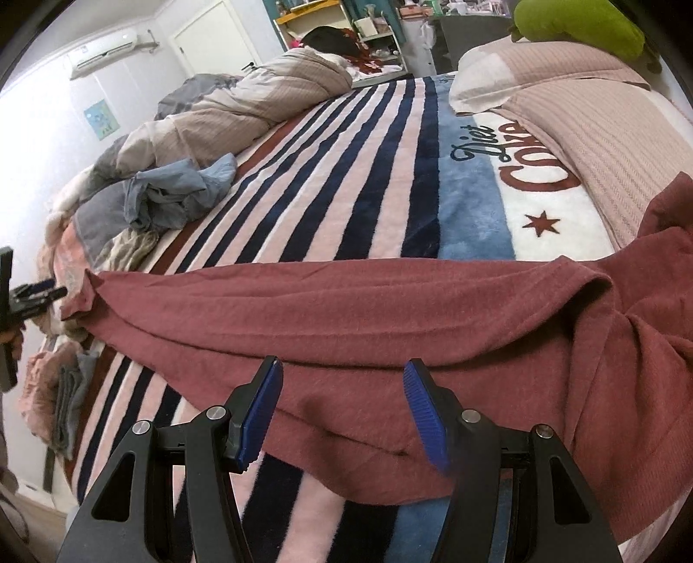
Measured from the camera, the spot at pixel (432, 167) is 29.5 cm away.
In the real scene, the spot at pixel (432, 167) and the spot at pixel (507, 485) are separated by 33.0 cm, point to point.
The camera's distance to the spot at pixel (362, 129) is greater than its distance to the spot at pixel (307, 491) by 34.1 cm.
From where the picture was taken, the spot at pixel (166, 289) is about 29.6 cm away.
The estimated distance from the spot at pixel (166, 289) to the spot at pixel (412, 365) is 32.0 cm.
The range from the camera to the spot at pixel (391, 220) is 25.5 cm.
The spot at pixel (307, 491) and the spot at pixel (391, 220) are 24.0 cm apart.
